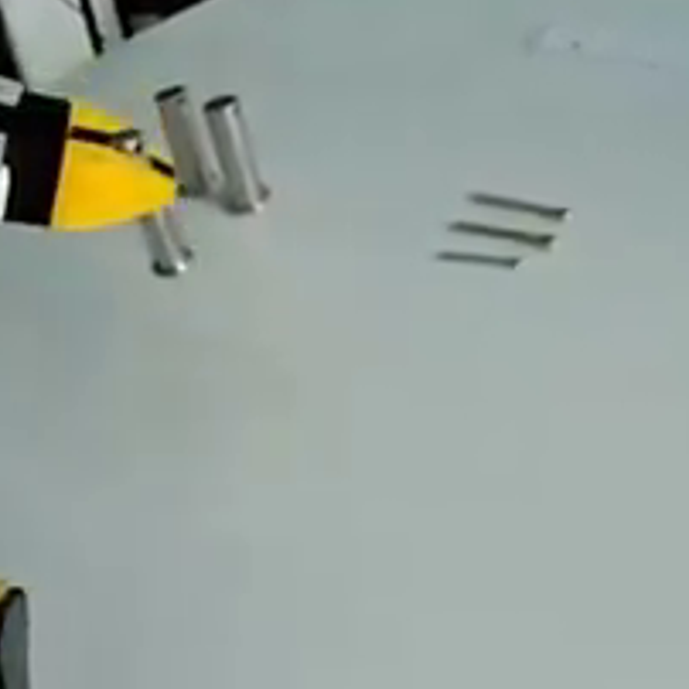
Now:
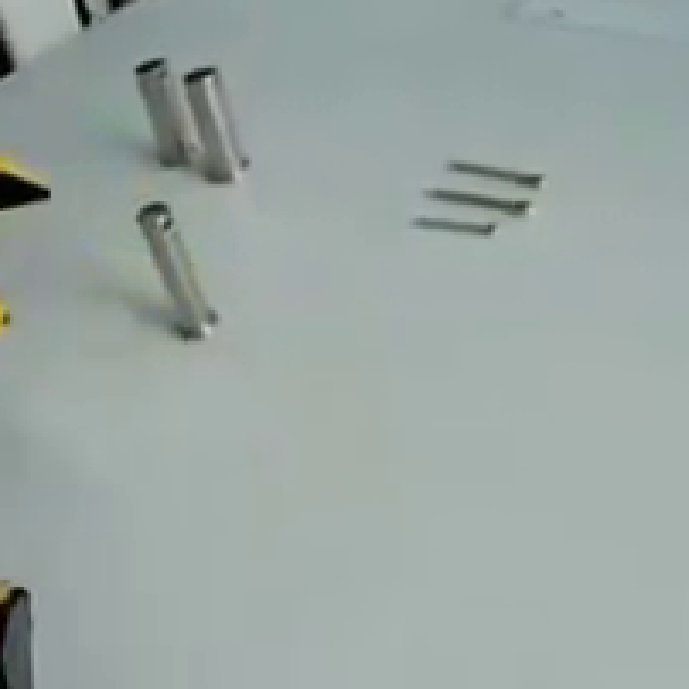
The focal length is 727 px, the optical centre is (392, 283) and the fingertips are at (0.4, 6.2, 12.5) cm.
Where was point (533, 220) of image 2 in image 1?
[557, 252]
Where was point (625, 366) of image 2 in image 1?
[649, 398]
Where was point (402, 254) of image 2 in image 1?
[424, 284]
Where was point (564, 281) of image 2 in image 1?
[583, 310]
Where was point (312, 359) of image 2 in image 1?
[333, 389]
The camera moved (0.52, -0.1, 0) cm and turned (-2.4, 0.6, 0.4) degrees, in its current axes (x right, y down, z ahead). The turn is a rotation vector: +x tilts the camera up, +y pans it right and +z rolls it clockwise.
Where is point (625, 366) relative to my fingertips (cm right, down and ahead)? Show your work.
Match in image 1: (649, 398)
Lens distortion: too large to triangulate
Depth by eye ≈ 26.1 cm
Right of the camera ≈ 8.7 cm
Down from the camera ≈ 3.1 cm
Offset = (right, down, depth) − fingertips = (8.7, 3.1, 26.1) − (0.4, 6.2, 12.5) = (8.3, -3.1, 13.6) cm
Would closing now pinch that exact spot? no
